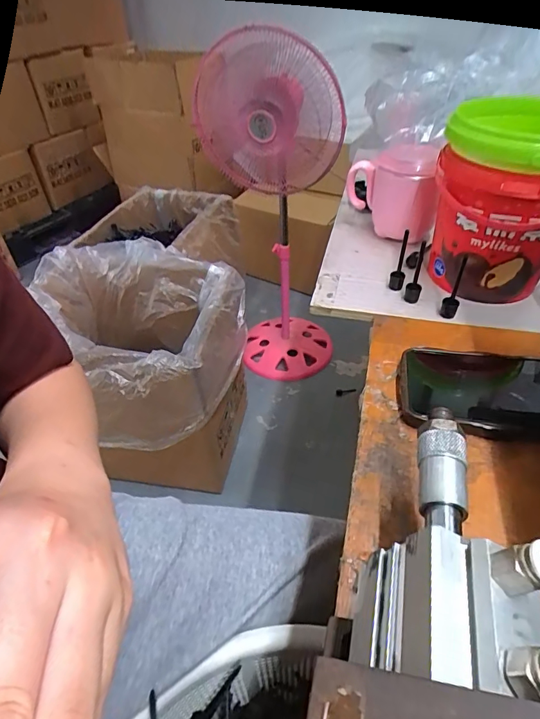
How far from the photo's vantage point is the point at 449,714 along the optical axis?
0.389ft

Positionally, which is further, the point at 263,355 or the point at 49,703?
the point at 263,355

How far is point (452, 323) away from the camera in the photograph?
1.338 ft

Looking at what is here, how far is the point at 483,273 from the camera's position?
1.343 ft

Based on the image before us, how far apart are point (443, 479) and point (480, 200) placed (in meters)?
0.270

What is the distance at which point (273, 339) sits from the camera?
4.765 ft

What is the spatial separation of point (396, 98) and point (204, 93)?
1.919ft

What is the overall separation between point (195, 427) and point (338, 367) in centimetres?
66.4

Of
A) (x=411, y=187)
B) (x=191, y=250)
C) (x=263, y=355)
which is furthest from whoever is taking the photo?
(x=263, y=355)

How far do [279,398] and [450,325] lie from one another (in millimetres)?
925

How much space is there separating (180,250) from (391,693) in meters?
1.096

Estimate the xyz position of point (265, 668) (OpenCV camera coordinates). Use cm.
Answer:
(-0.4, 28.2, 39.5)

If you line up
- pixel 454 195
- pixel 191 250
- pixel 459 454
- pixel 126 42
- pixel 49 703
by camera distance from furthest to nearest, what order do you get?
pixel 126 42, pixel 191 250, pixel 454 195, pixel 459 454, pixel 49 703

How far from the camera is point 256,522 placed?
1.445 feet

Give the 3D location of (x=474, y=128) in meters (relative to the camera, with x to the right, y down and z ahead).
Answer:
(0.168, -0.189, 0.355)

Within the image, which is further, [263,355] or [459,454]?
[263,355]

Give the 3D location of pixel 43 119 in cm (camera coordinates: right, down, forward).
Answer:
(-104.5, -111.0, 199.7)

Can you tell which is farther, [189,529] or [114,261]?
[114,261]

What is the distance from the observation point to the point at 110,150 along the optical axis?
1819mm

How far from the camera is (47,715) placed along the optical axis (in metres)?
0.106

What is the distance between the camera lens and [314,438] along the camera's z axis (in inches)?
47.28

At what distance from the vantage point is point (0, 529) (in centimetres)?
13.0
